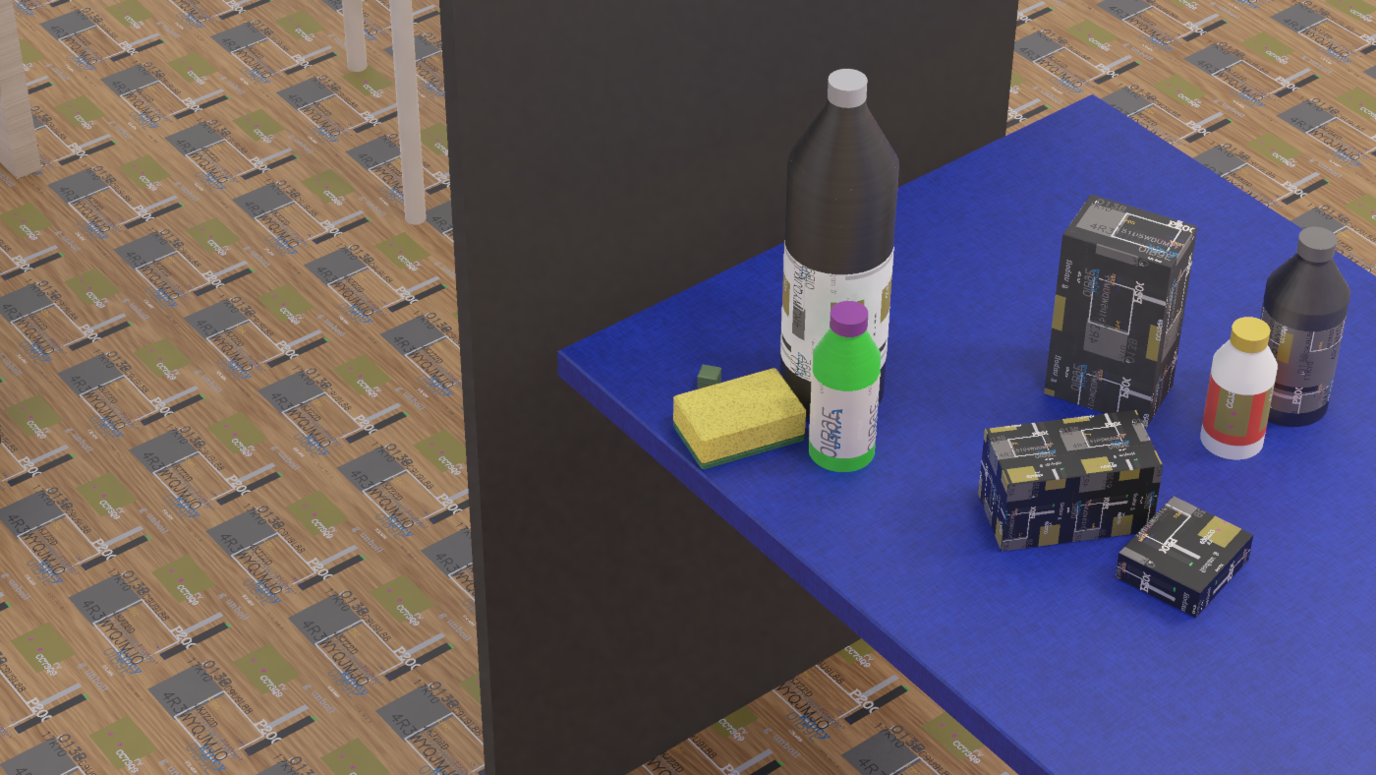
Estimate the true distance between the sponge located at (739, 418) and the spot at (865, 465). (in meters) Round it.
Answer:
0.1
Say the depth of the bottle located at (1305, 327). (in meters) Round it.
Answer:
2.3
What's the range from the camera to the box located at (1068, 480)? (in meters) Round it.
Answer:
2.2
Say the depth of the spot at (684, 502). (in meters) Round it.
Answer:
2.8
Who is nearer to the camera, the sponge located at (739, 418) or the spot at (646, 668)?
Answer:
sponge located at (739, 418)
